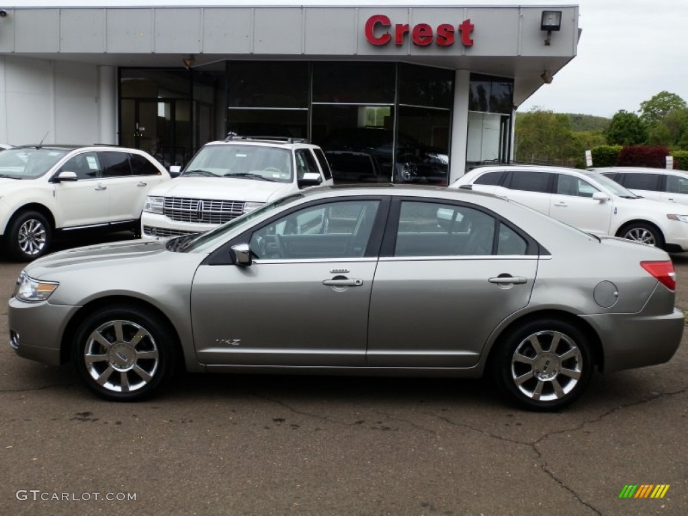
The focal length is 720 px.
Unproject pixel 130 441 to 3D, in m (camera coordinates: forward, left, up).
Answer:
(4.40, 1.30, -1.11)

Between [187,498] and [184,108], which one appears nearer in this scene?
[187,498]

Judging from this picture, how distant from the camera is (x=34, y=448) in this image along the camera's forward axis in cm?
425

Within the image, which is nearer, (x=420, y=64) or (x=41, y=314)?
(x=41, y=314)

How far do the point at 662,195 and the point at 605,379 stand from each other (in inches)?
396

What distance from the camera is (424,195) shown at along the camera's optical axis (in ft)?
17.2

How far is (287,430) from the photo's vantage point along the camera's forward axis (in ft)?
15.2

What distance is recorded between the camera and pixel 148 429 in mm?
4578

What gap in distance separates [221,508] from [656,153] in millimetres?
30023

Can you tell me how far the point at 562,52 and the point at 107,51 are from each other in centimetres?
1158

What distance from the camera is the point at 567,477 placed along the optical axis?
13.4 ft

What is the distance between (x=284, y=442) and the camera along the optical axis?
4.45 metres

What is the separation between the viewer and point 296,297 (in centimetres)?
486

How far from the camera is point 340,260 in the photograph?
195 inches

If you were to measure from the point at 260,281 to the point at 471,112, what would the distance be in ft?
55.2

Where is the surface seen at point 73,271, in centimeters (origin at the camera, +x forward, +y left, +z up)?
(500, 186, -9)

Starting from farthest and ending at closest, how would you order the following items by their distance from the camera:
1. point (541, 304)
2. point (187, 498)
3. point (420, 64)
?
point (420, 64), point (541, 304), point (187, 498)

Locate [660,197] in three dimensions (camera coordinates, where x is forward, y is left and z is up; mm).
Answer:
(14680, -6415, 1218)

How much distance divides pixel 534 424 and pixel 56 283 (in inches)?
133

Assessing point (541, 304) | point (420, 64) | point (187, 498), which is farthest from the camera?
point (420, 64)

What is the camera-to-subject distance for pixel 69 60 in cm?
2153

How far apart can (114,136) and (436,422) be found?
67.0ft
